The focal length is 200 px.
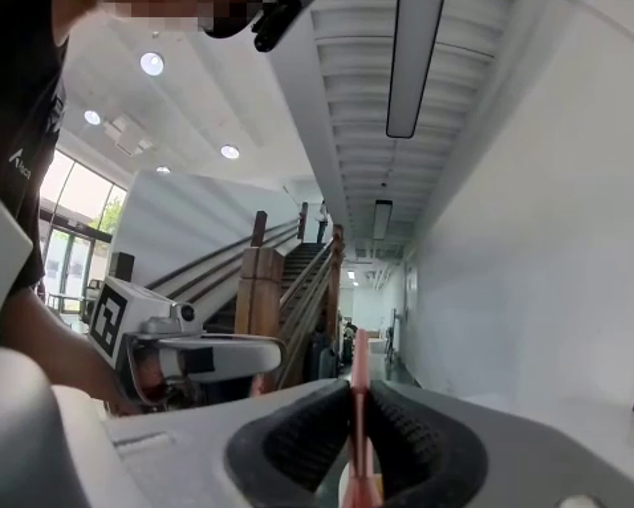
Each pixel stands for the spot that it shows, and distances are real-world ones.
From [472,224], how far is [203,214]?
2.965 m

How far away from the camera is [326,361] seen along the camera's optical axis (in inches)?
87.07

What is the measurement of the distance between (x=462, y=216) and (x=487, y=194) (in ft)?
1.401

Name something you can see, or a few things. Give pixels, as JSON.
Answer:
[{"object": "slim pink makeup stick", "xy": [361, 437]}]

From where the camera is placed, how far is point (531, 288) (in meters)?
0.586

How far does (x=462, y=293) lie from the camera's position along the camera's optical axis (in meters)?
1.325

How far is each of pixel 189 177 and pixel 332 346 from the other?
8.995 ft

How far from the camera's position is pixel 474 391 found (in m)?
0.875

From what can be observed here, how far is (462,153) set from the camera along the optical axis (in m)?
1.429

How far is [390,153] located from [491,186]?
123.5 centimetres

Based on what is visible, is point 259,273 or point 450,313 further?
point 450,313

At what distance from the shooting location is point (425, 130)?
5.204 feet

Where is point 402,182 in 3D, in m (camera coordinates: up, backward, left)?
(0.962, -2.404, -1.072)

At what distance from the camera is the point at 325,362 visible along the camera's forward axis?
7.197ft

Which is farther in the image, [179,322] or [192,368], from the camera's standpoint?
[179,322]

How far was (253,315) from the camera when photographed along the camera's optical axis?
3.050 feet

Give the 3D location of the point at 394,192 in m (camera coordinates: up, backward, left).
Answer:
(0.889, -2.660, -1.063)
